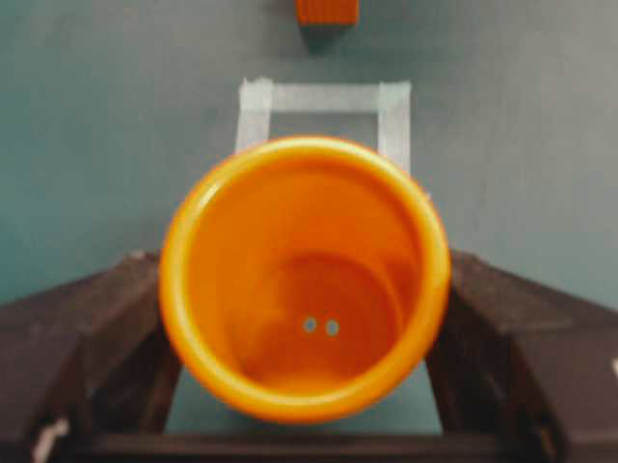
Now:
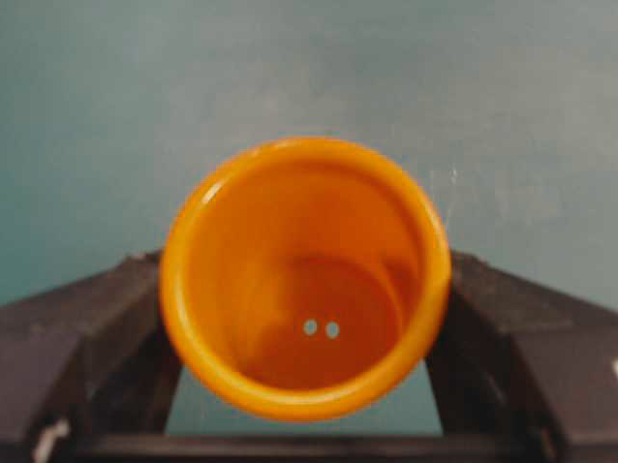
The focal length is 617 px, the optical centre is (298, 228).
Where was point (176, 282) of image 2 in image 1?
moved
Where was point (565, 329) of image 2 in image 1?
on the gripper
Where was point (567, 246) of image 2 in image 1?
out of view
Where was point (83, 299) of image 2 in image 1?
on the gripper
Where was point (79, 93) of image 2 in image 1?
out of view
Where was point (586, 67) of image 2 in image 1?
out of view
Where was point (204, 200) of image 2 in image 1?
moved
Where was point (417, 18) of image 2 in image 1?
out of view
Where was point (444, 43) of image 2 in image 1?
out of view
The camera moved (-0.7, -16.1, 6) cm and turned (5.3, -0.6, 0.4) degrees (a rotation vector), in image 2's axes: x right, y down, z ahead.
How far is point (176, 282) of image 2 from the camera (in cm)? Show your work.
Match in image 1: it moved, so can't triangulate
Depth by eye ≈ 10.7 cm
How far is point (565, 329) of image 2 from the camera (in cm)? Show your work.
Match in image 1: it moves with the camera, so can't triangulate
Depth by eye ≈ 8.0 cm
